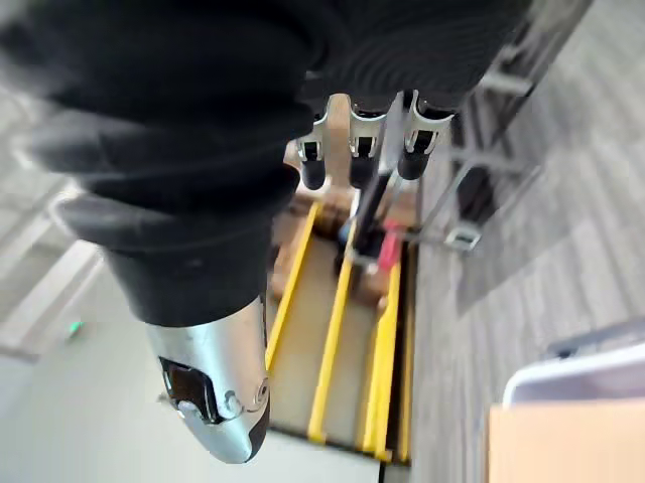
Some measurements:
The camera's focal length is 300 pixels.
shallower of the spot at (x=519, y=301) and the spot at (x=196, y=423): the spot at (x=196, y=423)
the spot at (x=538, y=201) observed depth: 120.8 cm
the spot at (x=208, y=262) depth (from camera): 7.6 cm
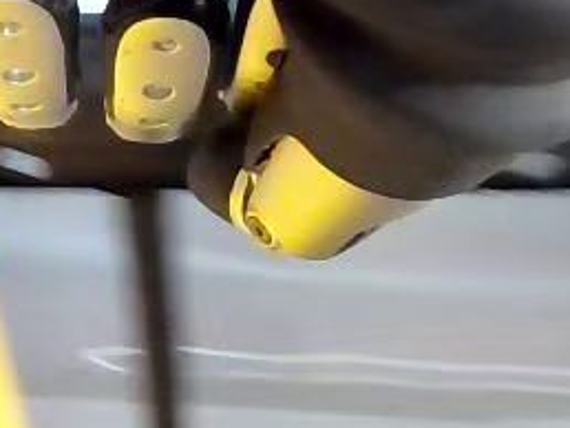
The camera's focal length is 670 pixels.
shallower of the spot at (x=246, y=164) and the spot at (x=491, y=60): the spot at (x=491, y=60)
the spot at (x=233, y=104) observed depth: 10.6 cm
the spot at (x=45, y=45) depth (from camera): 9.9 cm
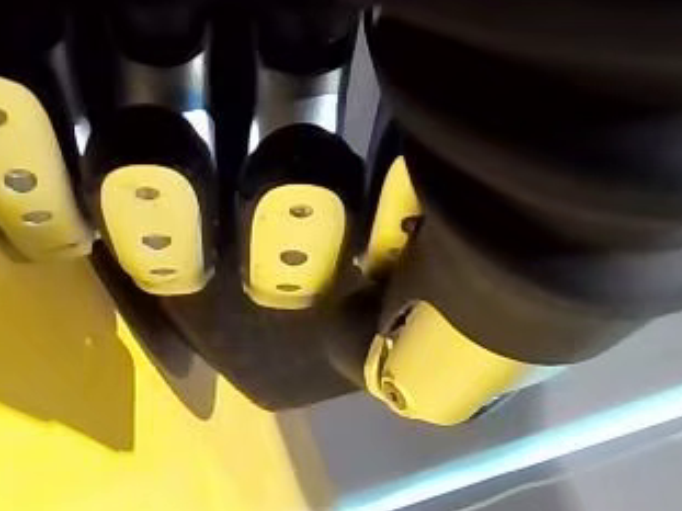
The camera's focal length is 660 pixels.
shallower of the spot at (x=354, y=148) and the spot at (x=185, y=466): the spot at (x=354, y=148)
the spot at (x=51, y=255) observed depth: 11.5 cm
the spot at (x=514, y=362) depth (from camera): 9.2 cm
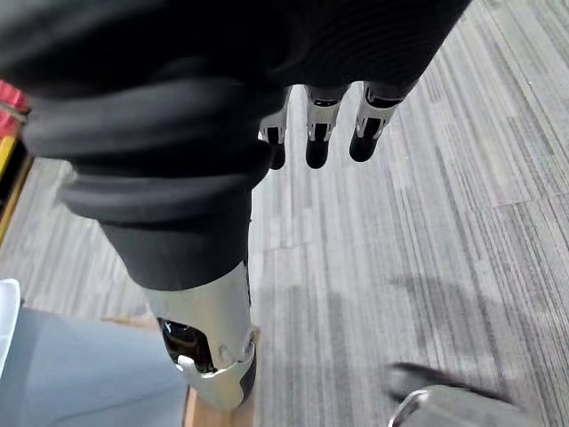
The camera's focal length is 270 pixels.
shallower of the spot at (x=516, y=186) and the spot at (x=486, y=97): the spot at (x=516, y=186)
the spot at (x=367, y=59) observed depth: 5.8 cm
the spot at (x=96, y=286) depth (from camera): 108.5 cm
